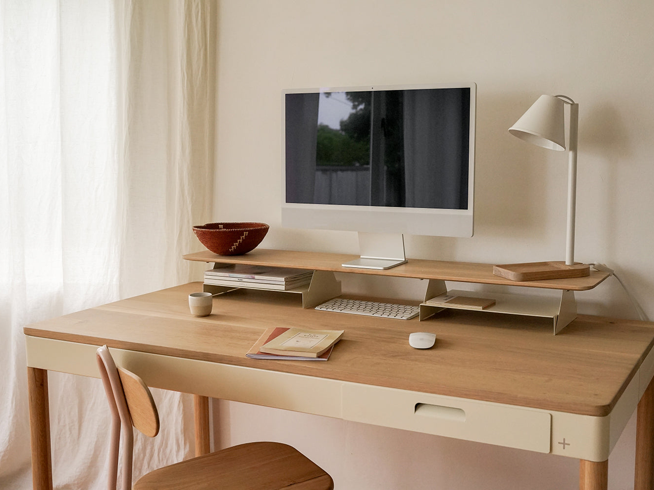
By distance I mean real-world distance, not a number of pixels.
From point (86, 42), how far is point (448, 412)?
1715 mm

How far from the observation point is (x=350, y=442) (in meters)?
2.10

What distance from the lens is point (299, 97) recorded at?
1.92m

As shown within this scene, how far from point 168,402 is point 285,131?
104cm

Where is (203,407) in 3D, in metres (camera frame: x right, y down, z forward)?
(-0.43, 0.57, 2.24)

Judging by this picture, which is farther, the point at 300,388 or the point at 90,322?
the point at 90,322

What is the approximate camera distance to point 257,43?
85.6 inches

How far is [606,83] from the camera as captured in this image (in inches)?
66.9

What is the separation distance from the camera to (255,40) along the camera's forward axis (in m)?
2.18

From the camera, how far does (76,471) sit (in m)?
2.26

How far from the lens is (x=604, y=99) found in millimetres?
1705

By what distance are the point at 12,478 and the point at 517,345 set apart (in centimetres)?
185

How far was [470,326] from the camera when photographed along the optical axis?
164cm

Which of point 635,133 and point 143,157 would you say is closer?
point 635,133

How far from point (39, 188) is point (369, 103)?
118cm

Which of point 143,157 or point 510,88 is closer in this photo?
point 510,88

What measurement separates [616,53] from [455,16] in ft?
1.50

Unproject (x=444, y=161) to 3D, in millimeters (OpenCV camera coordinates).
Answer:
(318, -226, 1720)

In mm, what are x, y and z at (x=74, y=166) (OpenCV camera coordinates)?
(-859, -268, 2191)

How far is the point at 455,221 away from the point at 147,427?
93 centimetres

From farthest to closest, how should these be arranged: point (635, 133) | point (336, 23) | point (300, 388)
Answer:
point (336, 23) → point (635, 133) → point (300, 388)

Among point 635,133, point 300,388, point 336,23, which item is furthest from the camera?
point 336,23

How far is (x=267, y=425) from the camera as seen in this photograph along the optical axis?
2252 mm
